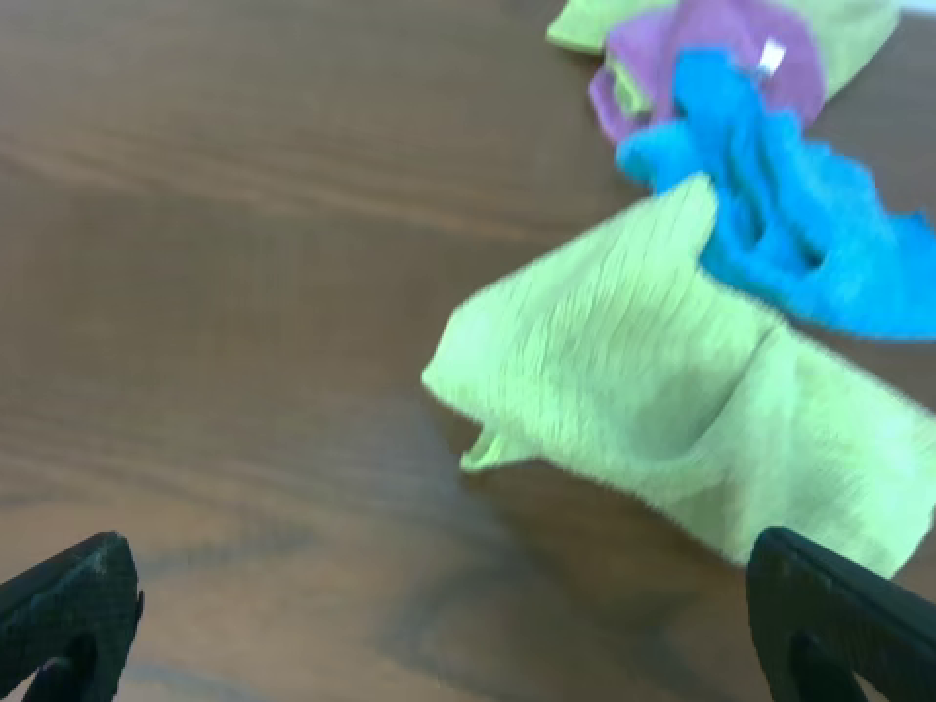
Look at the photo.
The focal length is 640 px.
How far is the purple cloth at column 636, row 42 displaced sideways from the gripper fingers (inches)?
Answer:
right 5.3
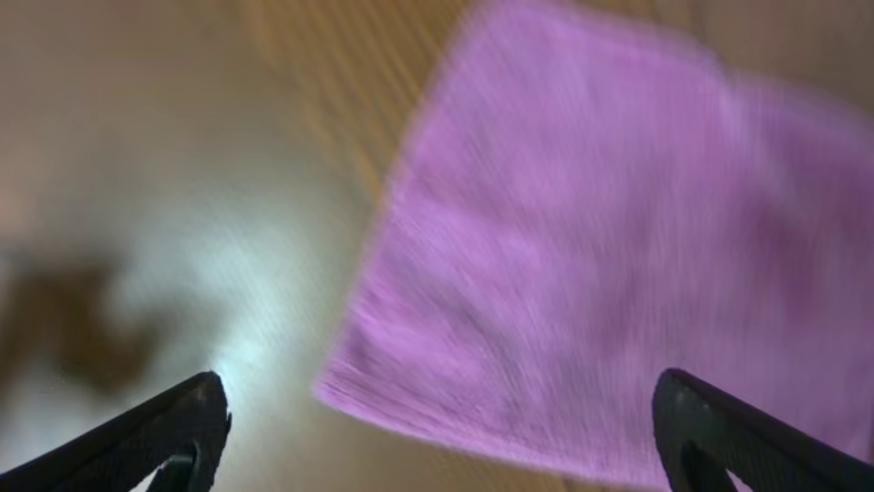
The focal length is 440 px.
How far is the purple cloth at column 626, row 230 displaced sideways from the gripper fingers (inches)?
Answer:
right 4.4
